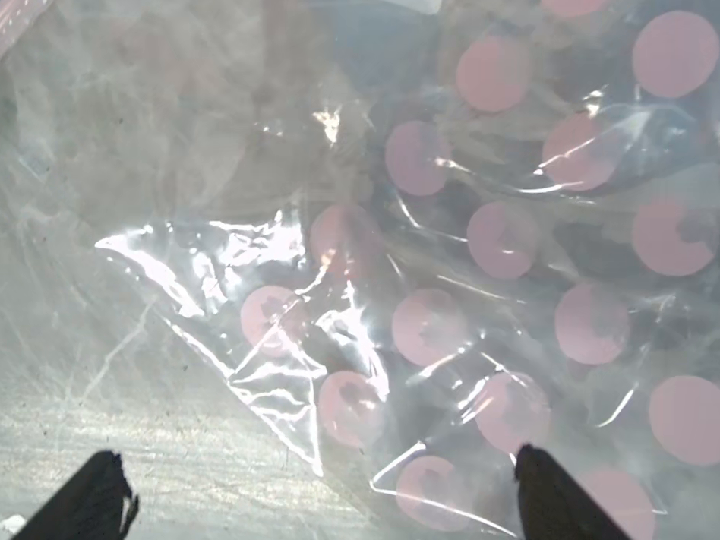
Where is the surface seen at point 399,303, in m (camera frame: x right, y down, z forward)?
(0.015, 0.011, 0.210)

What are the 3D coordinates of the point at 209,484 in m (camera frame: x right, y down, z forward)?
(-0.061, 0.078, 0.213)

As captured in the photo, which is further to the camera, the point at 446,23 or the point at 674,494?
the point at 674,494

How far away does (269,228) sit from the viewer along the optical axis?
0.204 meters

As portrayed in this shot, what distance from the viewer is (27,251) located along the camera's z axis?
0.198 metres

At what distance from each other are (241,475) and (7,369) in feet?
0.334

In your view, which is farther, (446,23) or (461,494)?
(461,494)

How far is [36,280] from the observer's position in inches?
7.85

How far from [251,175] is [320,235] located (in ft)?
0.118

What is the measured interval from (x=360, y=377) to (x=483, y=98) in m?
0.116

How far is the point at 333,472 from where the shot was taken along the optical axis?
216 millimetres

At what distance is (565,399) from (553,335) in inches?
0.95

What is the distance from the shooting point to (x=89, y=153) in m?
0.195

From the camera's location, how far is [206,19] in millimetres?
192

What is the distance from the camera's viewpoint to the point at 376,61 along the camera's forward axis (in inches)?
7.83

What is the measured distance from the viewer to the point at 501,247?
211 mm

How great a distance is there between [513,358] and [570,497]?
5.19 inches

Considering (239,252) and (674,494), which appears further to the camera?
(674,494)

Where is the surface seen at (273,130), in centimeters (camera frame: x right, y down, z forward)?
(-3.5, -5.3, 19.9)

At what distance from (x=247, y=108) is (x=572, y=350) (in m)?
0.158

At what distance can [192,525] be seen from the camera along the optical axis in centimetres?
21.4
